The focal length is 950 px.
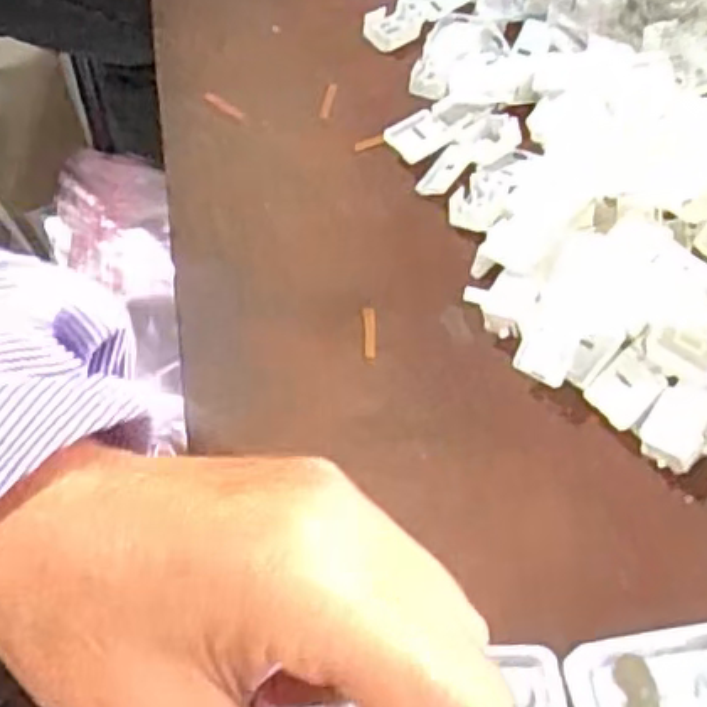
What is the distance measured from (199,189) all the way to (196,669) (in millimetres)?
250

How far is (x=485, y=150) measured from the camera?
16.38 inches

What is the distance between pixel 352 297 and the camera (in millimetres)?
386

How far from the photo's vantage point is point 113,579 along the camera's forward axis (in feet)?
0.670

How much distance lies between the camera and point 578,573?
33.7 centimetres

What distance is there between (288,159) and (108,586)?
256 mm

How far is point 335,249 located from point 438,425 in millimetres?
87

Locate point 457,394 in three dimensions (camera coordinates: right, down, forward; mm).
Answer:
(39, 15, 370)

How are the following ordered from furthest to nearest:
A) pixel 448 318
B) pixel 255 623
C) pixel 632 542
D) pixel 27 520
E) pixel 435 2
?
pixel 435 2 > pixel 448 318 > pixel 632 542 > pixel 27 520 > pixel 255 623

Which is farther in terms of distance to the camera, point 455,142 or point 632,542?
point 455,142

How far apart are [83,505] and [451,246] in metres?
0.221

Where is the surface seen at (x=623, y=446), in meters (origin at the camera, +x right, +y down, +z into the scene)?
(0.101, 0.034, 0.364)

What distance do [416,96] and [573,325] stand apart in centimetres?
14.5

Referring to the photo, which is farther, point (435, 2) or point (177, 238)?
point (435, 2)

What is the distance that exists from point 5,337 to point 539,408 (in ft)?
0.675

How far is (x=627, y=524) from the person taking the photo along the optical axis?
1.150ft

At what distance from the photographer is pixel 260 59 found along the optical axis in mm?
450

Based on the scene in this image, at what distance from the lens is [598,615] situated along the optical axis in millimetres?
330

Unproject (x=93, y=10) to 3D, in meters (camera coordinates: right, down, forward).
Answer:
(-0.221, -0.290, 0.768)

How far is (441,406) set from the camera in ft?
1.200

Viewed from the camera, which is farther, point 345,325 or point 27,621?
point 345,325

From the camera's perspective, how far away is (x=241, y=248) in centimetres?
38.9

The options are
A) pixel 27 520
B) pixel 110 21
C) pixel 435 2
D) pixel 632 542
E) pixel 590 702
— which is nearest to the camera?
pixel 27 520
